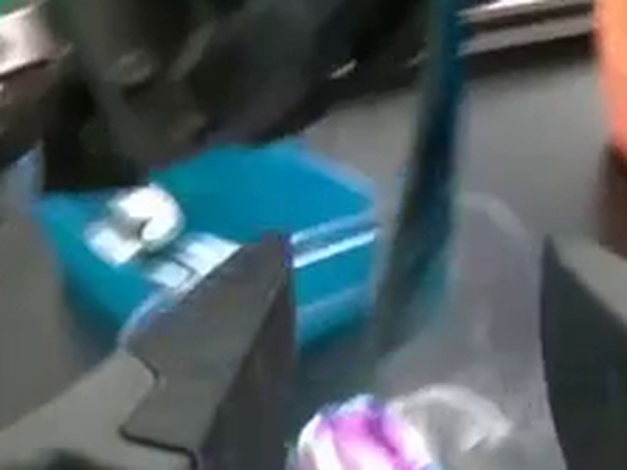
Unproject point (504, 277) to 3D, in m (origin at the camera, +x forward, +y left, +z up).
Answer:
(0.517, -0.108, -0.023)

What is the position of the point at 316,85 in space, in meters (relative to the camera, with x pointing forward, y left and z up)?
(0.138, 0.000, 0.023)

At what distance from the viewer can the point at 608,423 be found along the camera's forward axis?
0.087 meters

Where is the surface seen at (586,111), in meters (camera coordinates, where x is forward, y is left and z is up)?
(0.654, -0.200, 0.091)

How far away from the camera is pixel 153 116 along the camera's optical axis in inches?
5.99

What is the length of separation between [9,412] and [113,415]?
0.427 m

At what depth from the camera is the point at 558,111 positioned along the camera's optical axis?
0.657 m

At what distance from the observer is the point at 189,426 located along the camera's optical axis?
0.212 ft

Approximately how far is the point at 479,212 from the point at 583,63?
0.221 metres

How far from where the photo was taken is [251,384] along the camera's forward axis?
0.079 metres

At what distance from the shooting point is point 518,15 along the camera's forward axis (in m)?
0.746

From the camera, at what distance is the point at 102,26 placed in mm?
147

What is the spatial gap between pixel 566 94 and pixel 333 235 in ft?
1.051

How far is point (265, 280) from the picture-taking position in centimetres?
9.3

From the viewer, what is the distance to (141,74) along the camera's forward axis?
150mm
